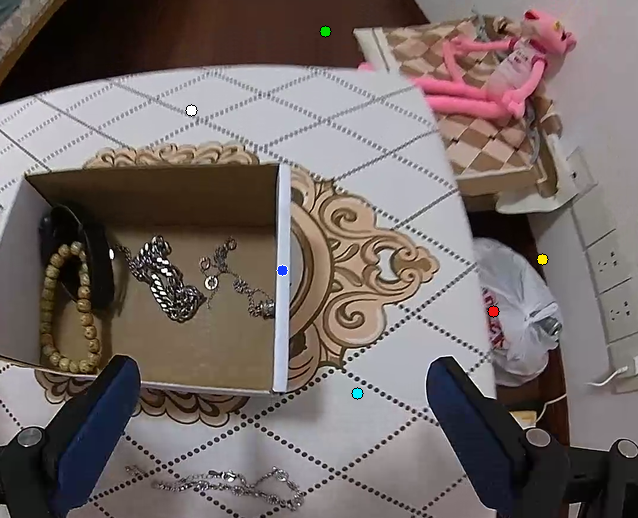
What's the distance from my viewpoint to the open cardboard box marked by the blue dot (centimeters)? Roughly 16.8 centimetres
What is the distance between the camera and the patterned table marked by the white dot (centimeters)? Roughly 29.6 centimetres
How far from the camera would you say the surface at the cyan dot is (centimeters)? Roughly 21.6 centimetres
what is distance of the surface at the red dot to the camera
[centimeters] Roughly 52.8 centimetres
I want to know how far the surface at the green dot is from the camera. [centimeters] Roughly 110.1 centimetres
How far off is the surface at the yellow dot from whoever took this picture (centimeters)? Roughly 68.2 centimetres
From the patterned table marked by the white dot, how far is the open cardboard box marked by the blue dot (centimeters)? Roughly 21.3 centimetres
